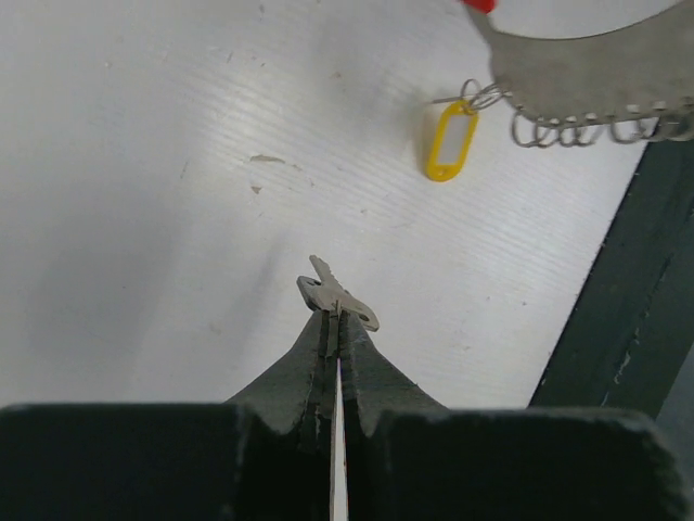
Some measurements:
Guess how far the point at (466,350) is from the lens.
30.9 centimeters
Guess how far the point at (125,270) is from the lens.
23.5 centimeters
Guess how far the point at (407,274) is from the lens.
28.3 centimeters
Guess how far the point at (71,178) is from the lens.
21.8 centimeters
